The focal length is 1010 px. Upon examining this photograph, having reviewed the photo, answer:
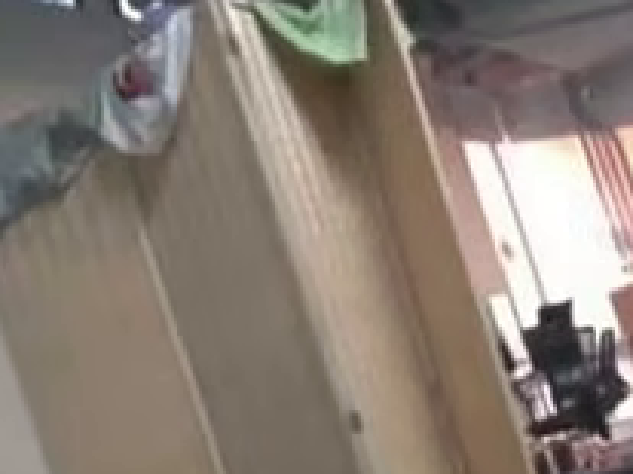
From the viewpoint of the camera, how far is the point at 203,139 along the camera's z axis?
2.482m

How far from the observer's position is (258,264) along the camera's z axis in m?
2.397

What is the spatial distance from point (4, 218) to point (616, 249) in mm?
5159

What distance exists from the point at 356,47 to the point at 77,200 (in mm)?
816

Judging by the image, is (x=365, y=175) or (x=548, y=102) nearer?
(x=365, y=175)

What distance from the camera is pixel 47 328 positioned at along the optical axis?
2798 millimetres

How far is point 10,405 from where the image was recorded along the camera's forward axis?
4.316 meters

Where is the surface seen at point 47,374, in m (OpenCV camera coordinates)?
(-0.703, 0.372, 2.805)

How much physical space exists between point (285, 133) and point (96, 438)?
0.978 metres

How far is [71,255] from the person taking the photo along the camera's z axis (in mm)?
2754

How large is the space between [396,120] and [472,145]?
489.2cm

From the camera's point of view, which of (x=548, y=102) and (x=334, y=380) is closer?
(x=334, y=380)

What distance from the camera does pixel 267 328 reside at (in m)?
2.408

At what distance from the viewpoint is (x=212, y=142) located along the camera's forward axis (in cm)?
245.8

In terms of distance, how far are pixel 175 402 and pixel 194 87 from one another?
31.18 inches

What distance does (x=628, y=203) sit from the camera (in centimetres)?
708.5

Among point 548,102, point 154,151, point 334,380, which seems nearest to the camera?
point 334,380

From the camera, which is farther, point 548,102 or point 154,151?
point 548,102

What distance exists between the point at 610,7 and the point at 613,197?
133.6cm

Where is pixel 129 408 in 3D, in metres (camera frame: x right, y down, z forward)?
(-0.475, 0.449, 2.702)

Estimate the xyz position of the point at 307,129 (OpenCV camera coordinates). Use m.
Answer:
(-0.012, -0.259, 2.543)

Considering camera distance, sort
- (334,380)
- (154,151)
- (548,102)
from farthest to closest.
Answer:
1. (548,102)
2. (154,151)
3. (334,380)

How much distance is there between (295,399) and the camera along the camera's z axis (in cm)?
237.2
